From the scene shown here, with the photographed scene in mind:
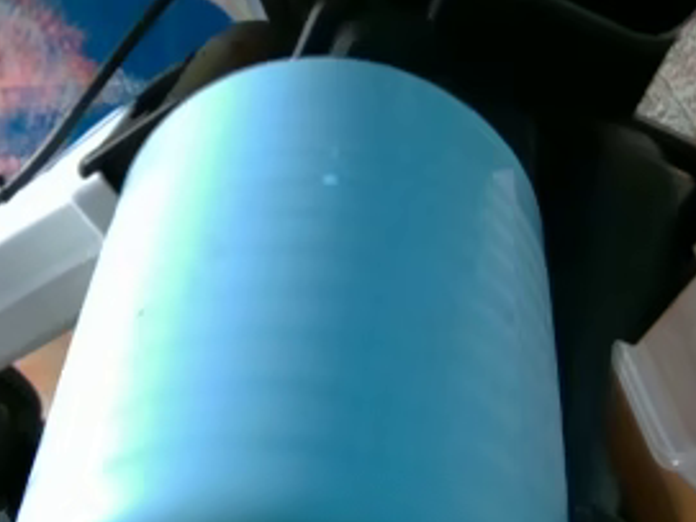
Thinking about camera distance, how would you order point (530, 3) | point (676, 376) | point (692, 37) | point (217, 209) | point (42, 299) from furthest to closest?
point (692, 37), point (676, 376), point (42, 299), point (530, 3), point (217, 209)

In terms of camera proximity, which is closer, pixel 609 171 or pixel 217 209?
pixel 217 209

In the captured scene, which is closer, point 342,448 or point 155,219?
point 342,448

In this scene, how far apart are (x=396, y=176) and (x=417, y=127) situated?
11 millimetres

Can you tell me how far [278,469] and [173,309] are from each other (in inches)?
0.97

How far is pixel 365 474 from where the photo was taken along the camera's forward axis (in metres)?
0.073

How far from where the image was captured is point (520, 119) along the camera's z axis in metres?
0.167

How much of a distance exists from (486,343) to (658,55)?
0.310 feet

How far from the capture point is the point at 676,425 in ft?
1.859

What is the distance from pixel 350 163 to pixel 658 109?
92.5 cm

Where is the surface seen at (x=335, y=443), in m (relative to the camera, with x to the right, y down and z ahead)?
(-0.001, 0.016, 0.074)

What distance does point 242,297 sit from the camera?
0.287 feet

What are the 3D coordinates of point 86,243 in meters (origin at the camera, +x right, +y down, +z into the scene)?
(-0.089, -0.006, 0.279)

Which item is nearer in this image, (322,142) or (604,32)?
(322,142)

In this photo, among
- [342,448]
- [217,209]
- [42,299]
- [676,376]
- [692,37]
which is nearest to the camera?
[342,448]

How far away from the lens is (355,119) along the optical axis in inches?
4.26

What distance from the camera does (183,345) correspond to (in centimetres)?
8.4

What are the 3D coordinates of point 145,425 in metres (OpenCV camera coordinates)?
(-0.019, 0.016, 0.078)

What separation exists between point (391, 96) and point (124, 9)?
2.756ft

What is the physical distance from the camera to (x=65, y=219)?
0.901 ft

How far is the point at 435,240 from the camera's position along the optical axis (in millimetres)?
98

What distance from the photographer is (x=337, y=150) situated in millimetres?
104

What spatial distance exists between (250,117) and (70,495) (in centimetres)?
5.5
